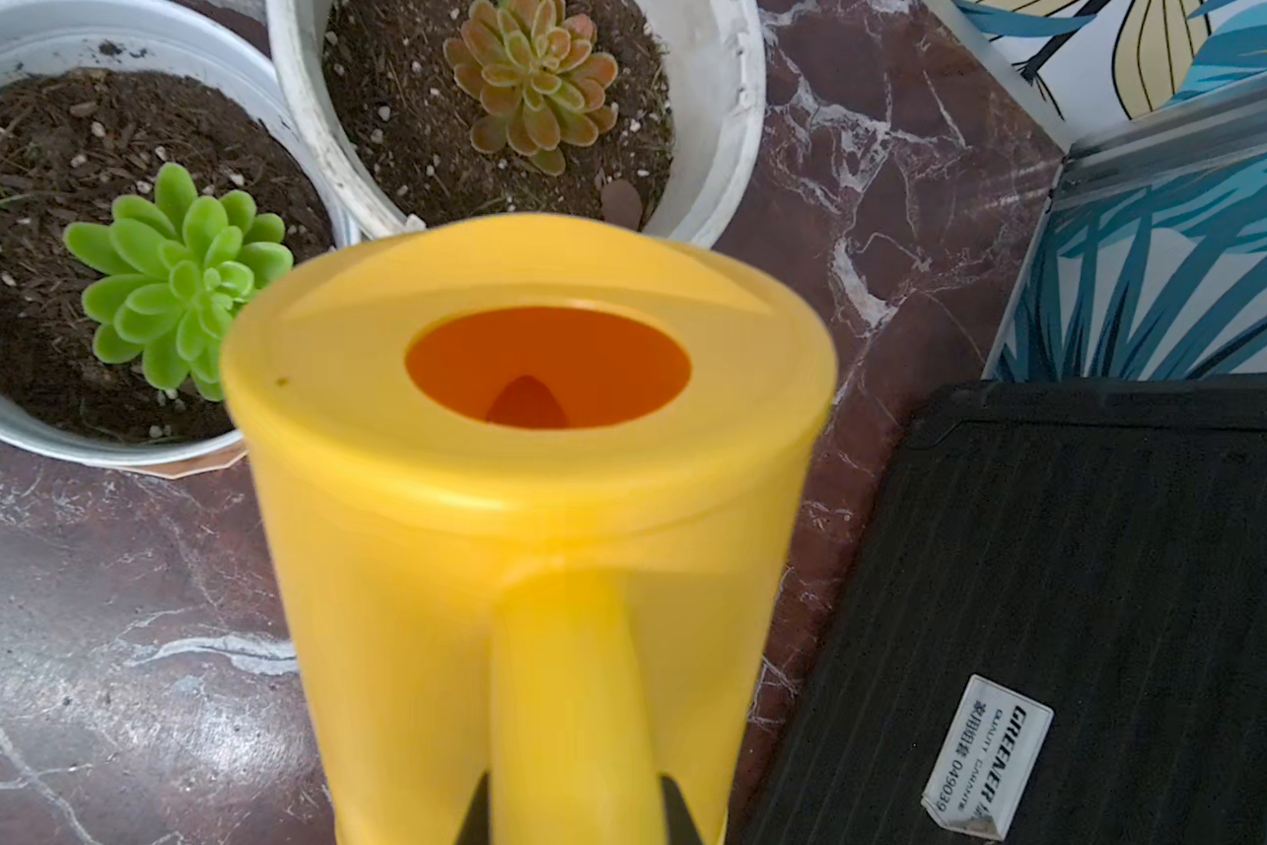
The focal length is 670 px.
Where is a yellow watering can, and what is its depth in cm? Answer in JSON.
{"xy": [488, 469], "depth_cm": 7.1}
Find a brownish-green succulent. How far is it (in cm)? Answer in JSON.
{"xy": [527, 62], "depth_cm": 23.7}
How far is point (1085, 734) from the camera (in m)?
0.284
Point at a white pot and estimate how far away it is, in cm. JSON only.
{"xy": [28, 30], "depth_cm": 19.5}
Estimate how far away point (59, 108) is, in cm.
21.4
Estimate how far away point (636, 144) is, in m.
0.271
